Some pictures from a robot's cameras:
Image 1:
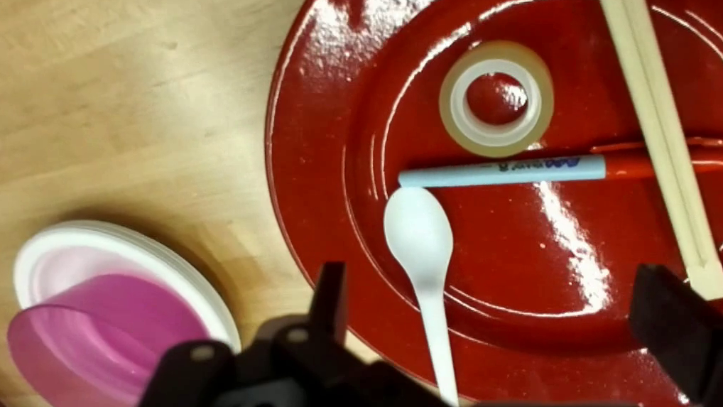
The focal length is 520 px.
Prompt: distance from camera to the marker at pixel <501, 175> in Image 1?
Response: roughly 8.9 inches

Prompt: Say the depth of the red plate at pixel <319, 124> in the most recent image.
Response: roughly 9.1 inches

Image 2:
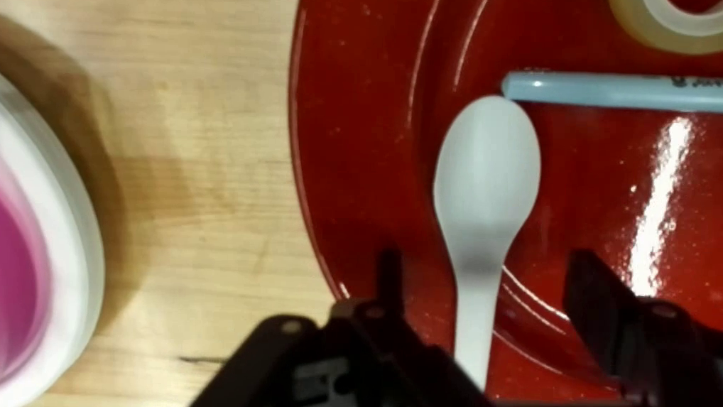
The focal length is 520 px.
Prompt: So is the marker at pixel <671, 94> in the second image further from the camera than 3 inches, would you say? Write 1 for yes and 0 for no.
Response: 1

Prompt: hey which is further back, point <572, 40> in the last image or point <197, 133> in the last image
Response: point <197, 133> in the last image

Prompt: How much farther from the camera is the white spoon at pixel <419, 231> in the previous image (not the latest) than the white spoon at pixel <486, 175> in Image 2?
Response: 3.8 inches

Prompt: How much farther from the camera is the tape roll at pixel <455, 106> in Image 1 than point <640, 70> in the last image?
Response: 2.7 inches

